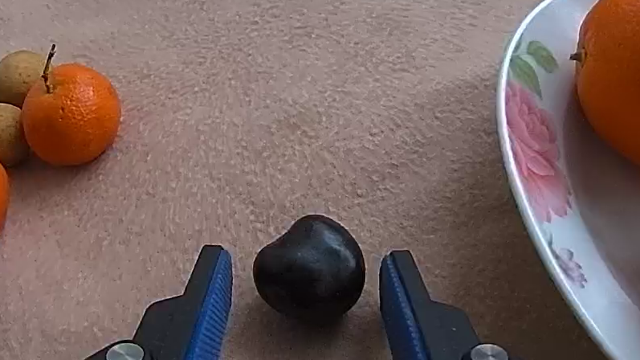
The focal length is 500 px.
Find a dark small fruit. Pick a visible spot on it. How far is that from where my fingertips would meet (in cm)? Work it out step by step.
Where the fingertips would meet: at (304, 273), depth ~ 12.9 cm
Dark small fruit: at (307, 273), depth ~ 11.4 cm
Forward = object depth - fingertip depth = 11.4 - 12.9 = -1.5 cm
Right of the fingertips ~ 0.1 cm
Down from the fingertips ~ -0.4 cm
Distance = sqrt(forward**2 + right**2 + down**2) = sqrt((-1.5)**2 + 0.1**2 + (-0.4)**2) = 1.6 cm
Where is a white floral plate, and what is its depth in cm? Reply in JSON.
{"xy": [602, 218], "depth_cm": 12.4}
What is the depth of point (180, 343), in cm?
8.1
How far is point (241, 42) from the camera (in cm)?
19.9
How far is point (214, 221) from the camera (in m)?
0.15
